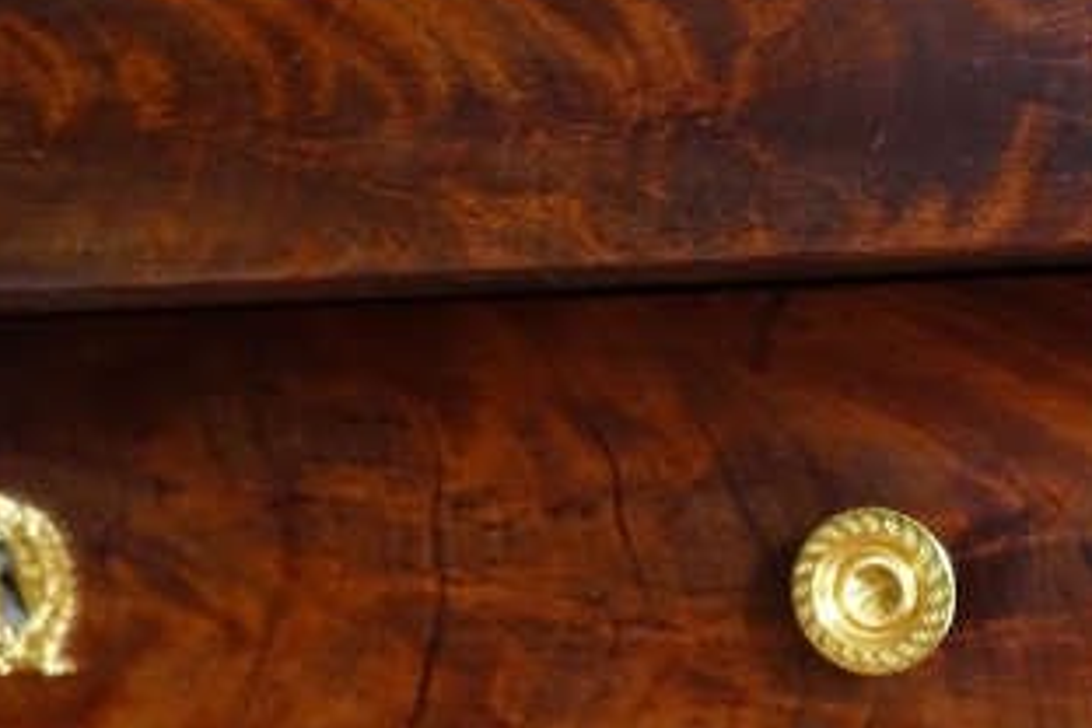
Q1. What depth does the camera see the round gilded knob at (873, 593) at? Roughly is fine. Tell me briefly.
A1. It's roughly 724 millimeters from the lens.

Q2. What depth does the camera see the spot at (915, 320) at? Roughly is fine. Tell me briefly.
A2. It's roughly 722 millimeters from the lens.

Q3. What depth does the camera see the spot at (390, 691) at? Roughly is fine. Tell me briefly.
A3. It's roughly 778 millimeters from the lens.

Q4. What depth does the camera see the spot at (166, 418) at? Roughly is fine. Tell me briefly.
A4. It's roughly 787 millimeters from the lens.

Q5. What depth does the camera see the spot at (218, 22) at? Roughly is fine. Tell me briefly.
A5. It's roughly 693 millimeters from the lens.

